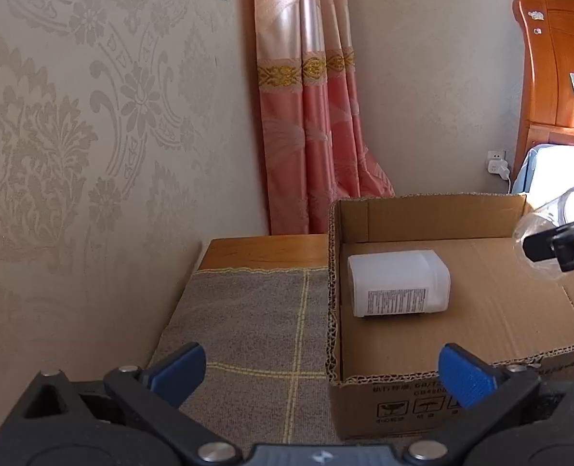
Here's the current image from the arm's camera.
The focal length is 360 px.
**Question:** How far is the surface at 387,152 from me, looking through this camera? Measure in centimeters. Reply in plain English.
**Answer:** The camera is separated from the surface at 387,152 by 137.3 centimeters.

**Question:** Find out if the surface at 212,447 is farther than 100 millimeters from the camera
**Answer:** No.

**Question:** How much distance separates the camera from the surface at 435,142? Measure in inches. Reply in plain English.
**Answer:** The surface at 435,142 has a depth from the camera of 52.4 inches.

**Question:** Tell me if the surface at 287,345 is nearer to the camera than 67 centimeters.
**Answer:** Yes.

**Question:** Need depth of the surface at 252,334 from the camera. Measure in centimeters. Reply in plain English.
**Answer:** Looking through the camera, the surface at 252,334 is about 32.5 centimeters away.

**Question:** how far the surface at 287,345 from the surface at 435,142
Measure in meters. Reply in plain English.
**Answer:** distance from the surface at 287,345 to the surface at 435,142 is roughly 1.269 meters

